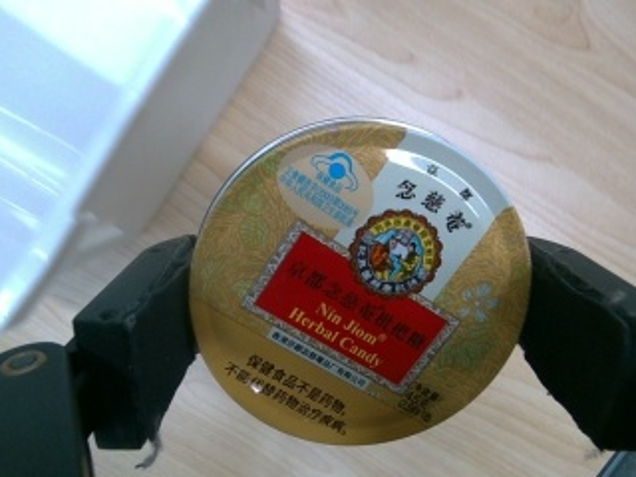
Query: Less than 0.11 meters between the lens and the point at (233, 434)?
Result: no
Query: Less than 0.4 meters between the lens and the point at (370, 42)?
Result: yes
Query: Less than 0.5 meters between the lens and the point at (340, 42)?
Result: yes
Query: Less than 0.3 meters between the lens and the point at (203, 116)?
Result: yes
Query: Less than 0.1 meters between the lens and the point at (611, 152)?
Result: no
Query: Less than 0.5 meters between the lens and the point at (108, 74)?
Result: yes
